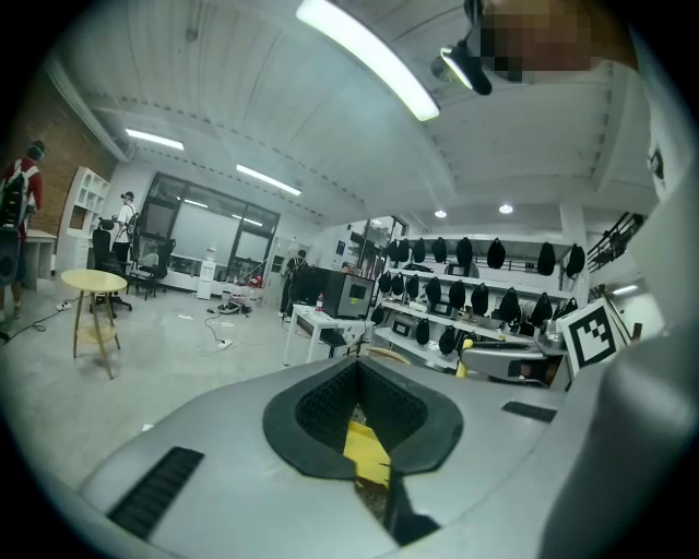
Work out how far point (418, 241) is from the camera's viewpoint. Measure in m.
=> Somewhere near 1.73m.
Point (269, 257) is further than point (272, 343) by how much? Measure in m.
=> Estimated 1.84m.
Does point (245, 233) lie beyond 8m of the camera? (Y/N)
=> N
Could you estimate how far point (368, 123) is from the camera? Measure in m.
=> Its depth is about 1.42m.
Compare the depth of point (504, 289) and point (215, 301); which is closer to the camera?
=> Looks like point (504, 289).
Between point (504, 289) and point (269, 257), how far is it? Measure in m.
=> Roughly 4.59m.
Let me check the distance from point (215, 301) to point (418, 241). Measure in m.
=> Straight line: 4.05m.
